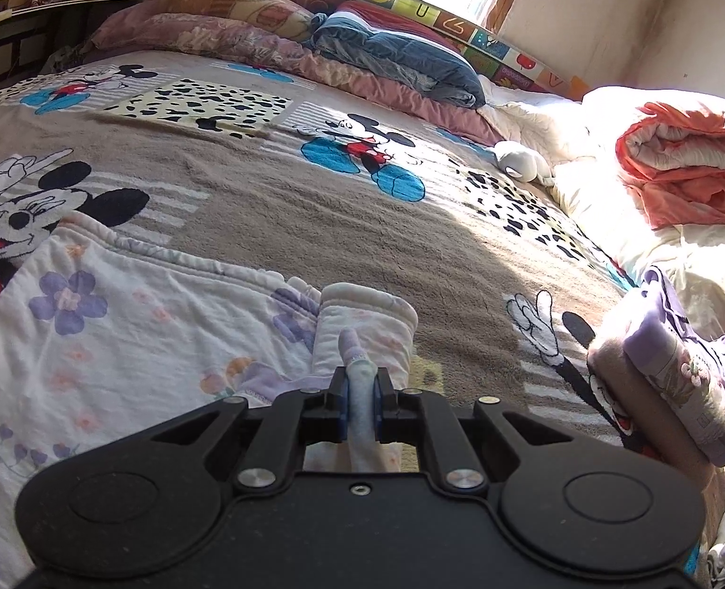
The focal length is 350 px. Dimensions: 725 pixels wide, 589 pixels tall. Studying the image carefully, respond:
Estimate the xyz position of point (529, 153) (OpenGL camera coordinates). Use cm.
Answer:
(41.8, 35.2, -76.2)

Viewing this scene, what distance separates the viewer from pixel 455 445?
7.1 cm

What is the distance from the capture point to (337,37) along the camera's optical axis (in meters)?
0.817

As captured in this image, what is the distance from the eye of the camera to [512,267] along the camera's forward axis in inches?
15.91

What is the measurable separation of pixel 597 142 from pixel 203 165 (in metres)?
1.018

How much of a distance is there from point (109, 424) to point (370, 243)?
259 mm

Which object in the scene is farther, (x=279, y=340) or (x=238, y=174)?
(x=238, y=174)

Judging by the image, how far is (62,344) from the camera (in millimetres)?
134

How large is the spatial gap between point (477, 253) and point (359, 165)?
206 mm

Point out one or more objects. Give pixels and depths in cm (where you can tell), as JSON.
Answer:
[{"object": "brown cartoon-mouse blanket", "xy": [312, 211], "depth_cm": 33.2}, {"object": "folded purple-trimmed garment", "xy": [666, 367]}]

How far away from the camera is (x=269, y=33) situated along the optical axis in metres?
0.834

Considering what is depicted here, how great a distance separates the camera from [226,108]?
19.62 inches

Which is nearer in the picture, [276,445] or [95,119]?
[276,445]

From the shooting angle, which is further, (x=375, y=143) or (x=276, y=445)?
(x=375, y=143)

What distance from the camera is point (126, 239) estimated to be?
0.668 feet

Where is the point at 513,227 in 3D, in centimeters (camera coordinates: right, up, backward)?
(23.8, 10.5, -51.4)

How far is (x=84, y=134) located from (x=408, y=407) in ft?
1.599

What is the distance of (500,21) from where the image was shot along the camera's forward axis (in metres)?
1.082
